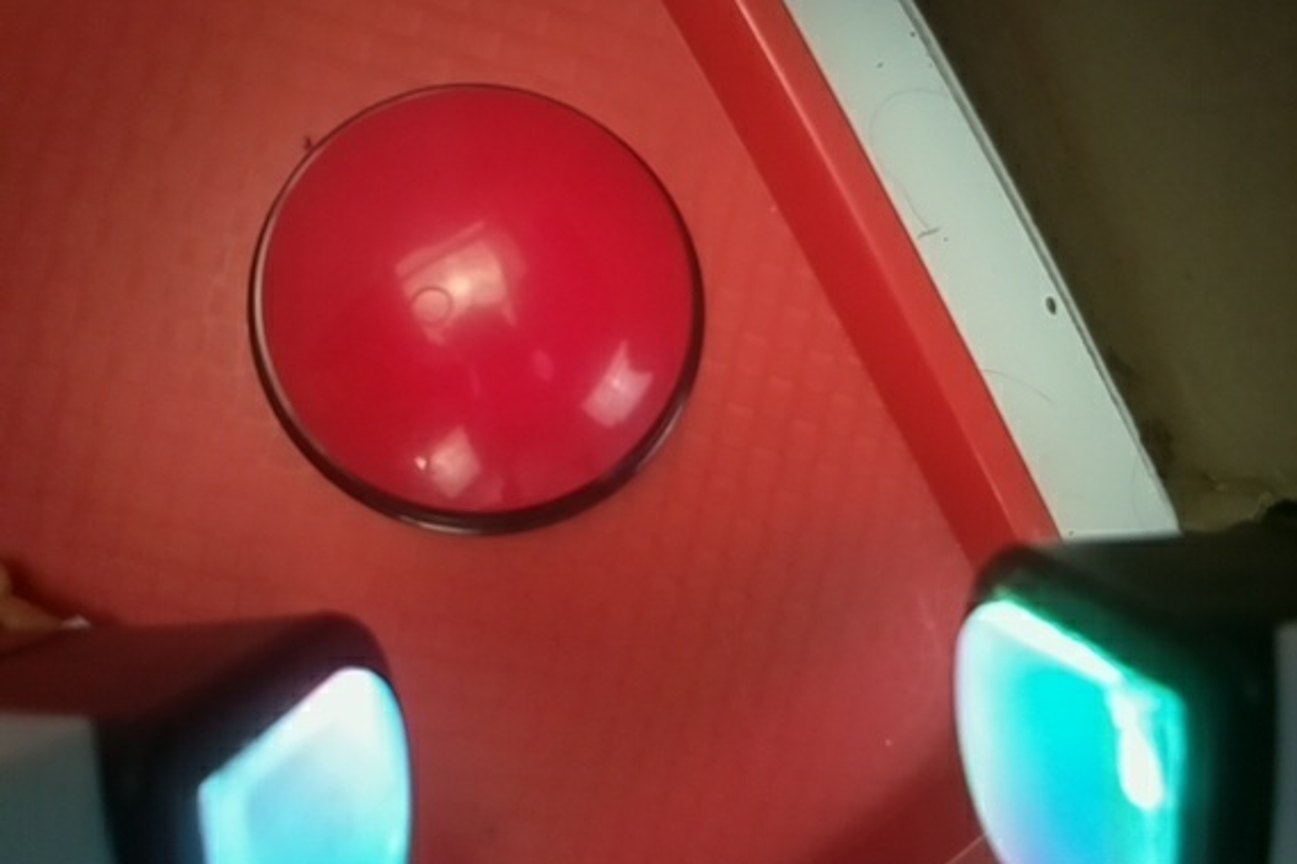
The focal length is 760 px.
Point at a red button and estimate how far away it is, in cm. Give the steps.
Location: (479, 313)
Opposite edges: (251, 308), (700, 308)
Size in the image = 700 - 251 = 449 px
Real size ≈ 7.3 cm
Distance = focal length × real size / size in the image = 760 × 7.3 / 449 = 12.4 cm
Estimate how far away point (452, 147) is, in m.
0.119
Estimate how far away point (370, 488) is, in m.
0.126
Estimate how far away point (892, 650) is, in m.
0.181
